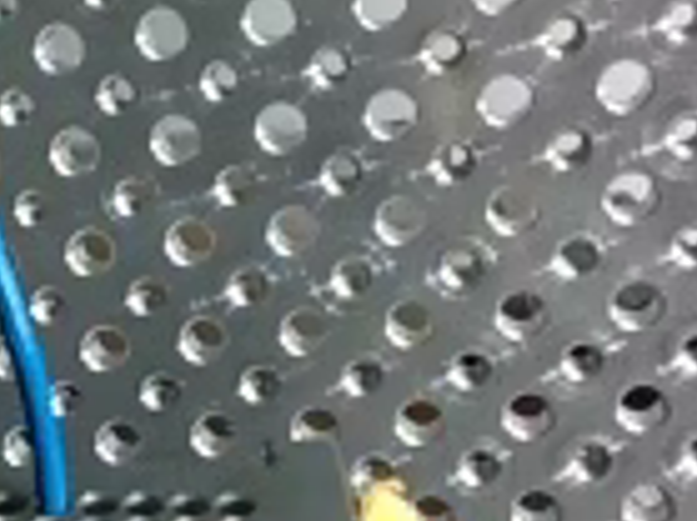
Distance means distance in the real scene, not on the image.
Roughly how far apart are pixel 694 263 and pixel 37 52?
0.414 ft

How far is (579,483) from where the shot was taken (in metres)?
0.299

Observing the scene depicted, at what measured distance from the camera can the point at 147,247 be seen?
11.49 inches

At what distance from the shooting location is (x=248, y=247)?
291 mm

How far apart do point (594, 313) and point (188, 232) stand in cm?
7.7

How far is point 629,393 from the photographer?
0.971ft

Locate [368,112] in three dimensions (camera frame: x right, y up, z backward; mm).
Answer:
(3, 27, -284)

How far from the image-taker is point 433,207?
0.287 metres

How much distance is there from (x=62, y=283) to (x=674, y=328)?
11.4 cm

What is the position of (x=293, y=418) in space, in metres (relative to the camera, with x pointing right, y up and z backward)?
(-0.011, -0.031, -0.299)

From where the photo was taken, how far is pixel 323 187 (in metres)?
0.287

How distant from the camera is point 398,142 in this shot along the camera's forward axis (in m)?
0.285

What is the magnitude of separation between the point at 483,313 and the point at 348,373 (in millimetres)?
28

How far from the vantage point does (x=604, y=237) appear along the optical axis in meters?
0.287

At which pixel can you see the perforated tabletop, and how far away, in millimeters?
(629, 72), 281 millimeters
